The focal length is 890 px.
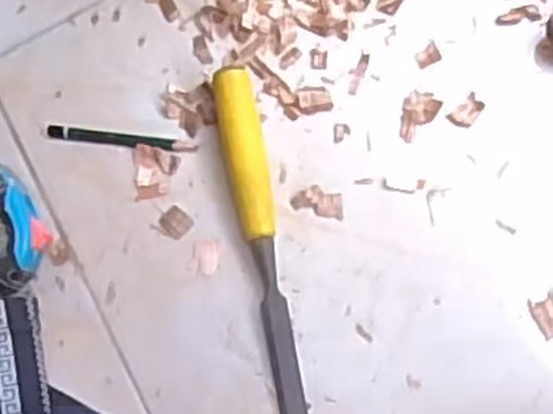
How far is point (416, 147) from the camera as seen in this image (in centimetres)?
55.9

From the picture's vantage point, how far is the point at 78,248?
1.876 ft

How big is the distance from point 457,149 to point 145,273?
0.689 ft

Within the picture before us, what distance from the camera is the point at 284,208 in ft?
1.841

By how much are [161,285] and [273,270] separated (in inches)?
2.90

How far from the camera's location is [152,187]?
0.573 meters

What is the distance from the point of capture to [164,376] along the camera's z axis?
547mm

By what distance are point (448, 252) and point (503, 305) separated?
4.6cm

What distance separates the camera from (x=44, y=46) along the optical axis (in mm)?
602

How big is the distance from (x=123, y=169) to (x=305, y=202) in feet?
0.393

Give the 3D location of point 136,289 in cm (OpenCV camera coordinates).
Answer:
(-8.9, 5.3, 56.2)

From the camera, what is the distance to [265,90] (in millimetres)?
579

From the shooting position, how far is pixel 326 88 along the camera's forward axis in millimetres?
575

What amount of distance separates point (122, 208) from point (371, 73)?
0.181 meters

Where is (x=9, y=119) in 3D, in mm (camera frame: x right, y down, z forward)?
(-176, -57, 592)

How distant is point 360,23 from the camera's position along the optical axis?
580 millimetres

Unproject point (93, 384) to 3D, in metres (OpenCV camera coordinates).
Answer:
(-0.116, 0.112, 0.551)

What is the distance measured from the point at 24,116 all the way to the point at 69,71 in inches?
1.64
